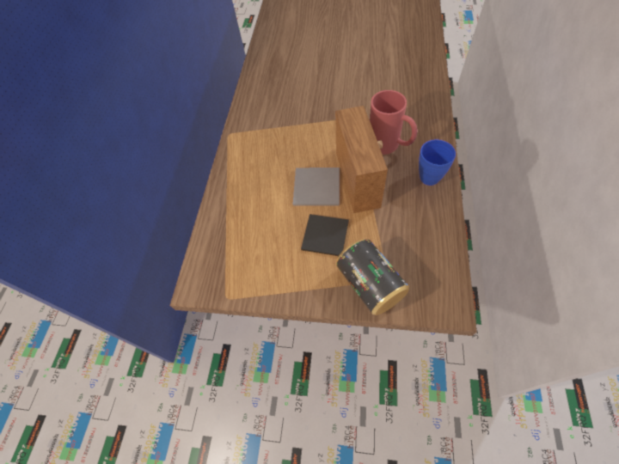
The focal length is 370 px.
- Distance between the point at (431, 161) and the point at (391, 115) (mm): 129
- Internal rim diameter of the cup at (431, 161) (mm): 60
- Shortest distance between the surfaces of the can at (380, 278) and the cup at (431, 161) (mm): 184
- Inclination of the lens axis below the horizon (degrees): 60
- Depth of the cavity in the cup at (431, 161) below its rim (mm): 74
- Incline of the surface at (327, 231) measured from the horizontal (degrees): 0
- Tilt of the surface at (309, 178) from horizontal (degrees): 0
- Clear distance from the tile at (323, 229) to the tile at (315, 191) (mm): 23
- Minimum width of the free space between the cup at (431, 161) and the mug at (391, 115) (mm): 34
